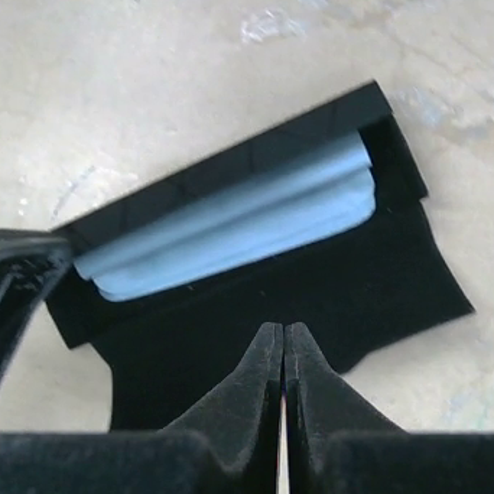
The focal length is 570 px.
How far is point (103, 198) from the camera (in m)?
0.265
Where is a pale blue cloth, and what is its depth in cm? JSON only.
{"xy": [286, 208], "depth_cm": 24.7}
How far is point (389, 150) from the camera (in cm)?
23.8
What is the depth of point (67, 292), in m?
0.251
